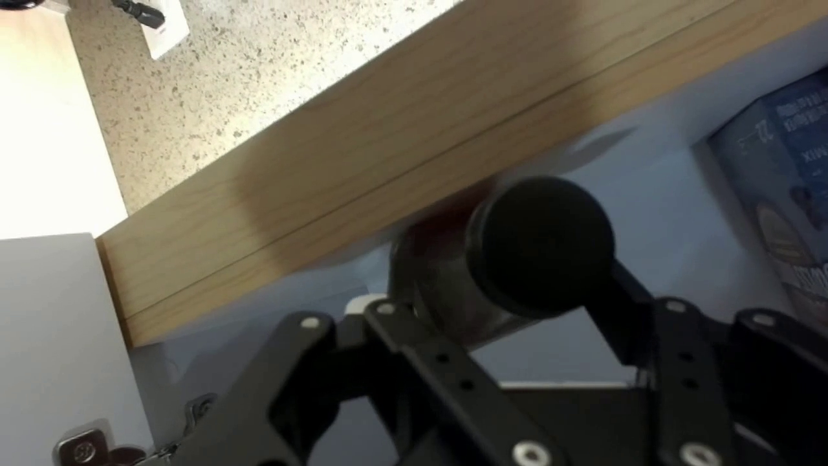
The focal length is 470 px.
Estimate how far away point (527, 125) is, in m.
0.18
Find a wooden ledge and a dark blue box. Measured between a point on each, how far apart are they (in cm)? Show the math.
Wooden ledge: pixel (349, 200), depth: about 21.1 cm
Dark blue box: pixel (789, 174), depth: about 26.2 cm
Offset in the image plane: about 23.6 cm
Depth offset = 26.2 - 21.1 = 5.1 cm
Straight-line distance = sqrt(offset in the image plane^2 + depth offset^2) = sqrt(23.6^2 + 5.1^2) = 24.1 cm
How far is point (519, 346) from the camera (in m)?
0.46
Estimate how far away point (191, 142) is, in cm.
63.3
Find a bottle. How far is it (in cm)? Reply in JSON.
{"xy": [517, 248], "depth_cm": 13.6}
